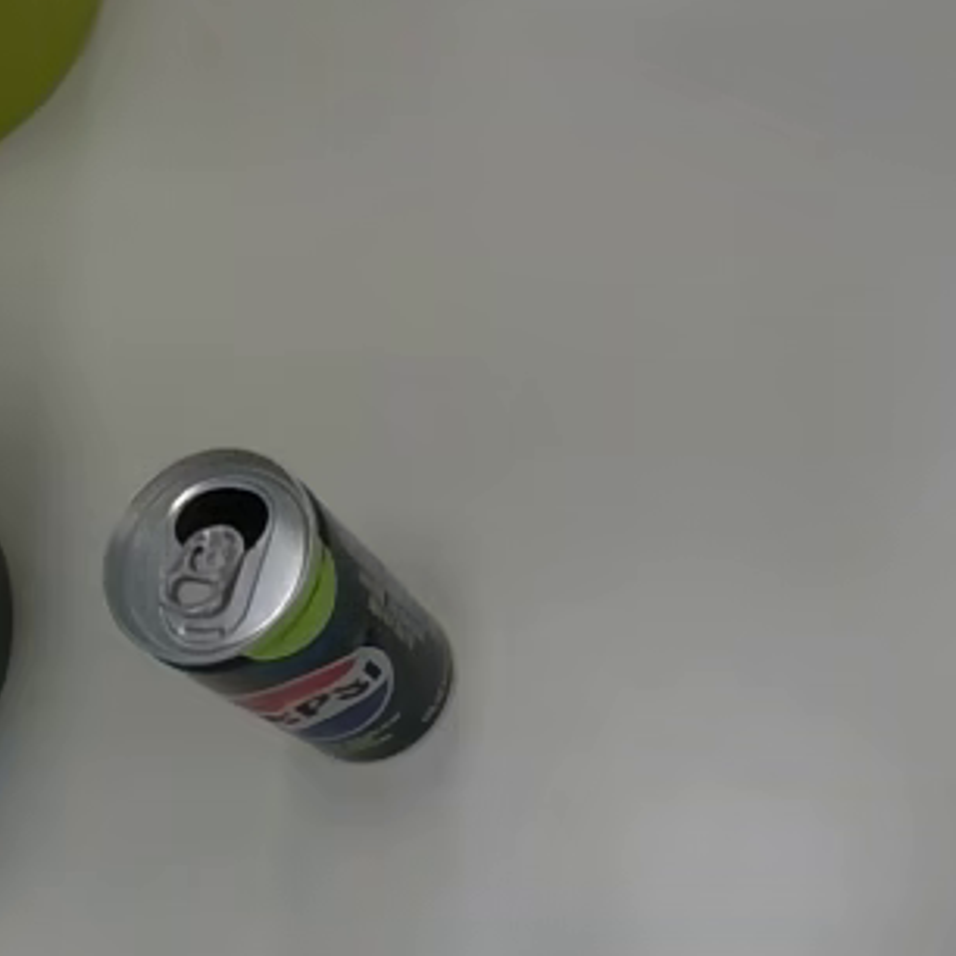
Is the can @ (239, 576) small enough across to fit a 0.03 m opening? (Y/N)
N
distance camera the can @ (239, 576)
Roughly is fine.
roughly 27 cm
